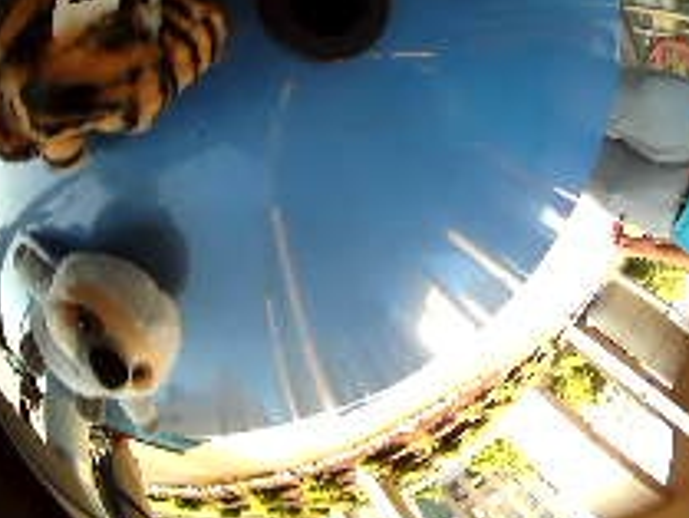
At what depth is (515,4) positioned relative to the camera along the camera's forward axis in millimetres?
97

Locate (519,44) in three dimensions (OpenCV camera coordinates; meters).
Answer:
(0.145, -0.174, 0.122)

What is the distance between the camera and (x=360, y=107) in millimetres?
129

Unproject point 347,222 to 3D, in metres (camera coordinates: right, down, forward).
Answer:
(0.002, -0.025, 0.178)

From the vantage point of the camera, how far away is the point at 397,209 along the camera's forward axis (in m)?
0.187

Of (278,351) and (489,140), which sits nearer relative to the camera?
(489,140)

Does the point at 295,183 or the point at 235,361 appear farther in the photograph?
the point at 235,361

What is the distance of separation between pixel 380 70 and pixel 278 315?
19.4 cm

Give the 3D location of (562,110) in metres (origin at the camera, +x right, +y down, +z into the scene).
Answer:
(0.257, -0.162, 0.185)

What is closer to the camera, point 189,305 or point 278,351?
point 189,305

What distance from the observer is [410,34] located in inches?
4.15

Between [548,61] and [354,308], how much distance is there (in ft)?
1.049

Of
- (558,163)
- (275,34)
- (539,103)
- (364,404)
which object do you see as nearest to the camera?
(275,34)

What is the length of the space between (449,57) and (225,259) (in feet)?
0.671

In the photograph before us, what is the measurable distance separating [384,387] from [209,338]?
0.304 m

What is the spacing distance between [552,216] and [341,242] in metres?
0.369

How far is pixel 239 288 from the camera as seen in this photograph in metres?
0.180

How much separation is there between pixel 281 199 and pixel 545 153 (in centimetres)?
30.0

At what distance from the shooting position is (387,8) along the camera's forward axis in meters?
0.088

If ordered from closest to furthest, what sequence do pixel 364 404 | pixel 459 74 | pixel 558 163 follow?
pixel 459 74 < pixel 558 163 < pixel 364 404

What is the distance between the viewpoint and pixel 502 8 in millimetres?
99

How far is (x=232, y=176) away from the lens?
0.131 metres

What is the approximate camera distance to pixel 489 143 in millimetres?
179
